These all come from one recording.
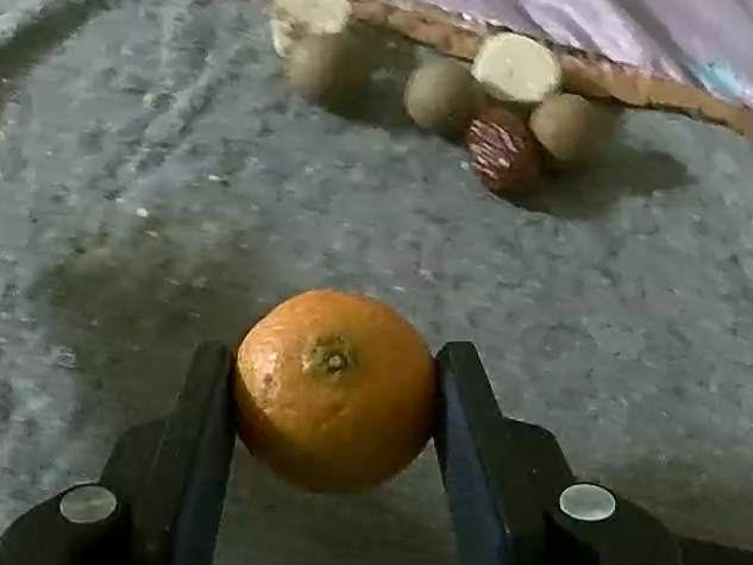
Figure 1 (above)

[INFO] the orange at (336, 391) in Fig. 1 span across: 0.03 metres
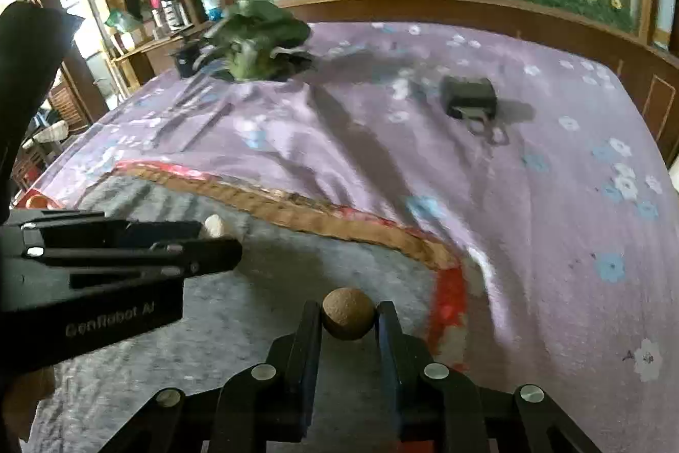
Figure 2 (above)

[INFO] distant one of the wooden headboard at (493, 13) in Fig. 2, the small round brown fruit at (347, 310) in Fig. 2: the wooden headboard
